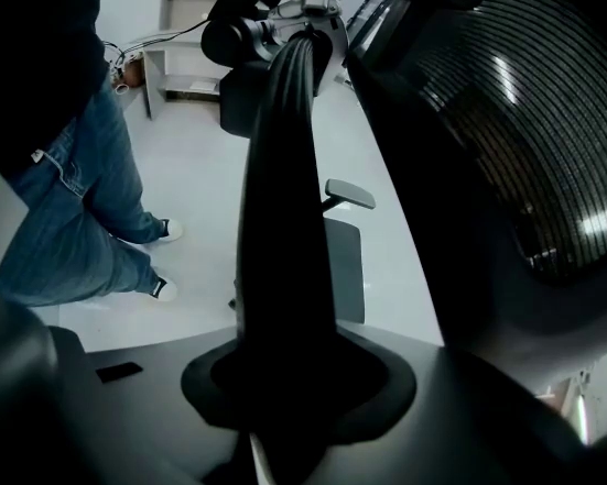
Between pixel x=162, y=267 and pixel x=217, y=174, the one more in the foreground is pixel x=162, y=267.
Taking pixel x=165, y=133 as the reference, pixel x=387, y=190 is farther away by 105.9 centimetres.
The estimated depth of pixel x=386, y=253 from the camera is 160.2 centimetres.
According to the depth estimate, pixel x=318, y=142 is 174.8 centimetres from the camera.
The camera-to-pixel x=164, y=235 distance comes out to 83.6 centimetres.
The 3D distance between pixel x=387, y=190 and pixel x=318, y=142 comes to 109.4 centimetres.
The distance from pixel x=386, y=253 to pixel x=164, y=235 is 186.2 centimetres.
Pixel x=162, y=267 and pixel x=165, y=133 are 113.7 centimetres apart.
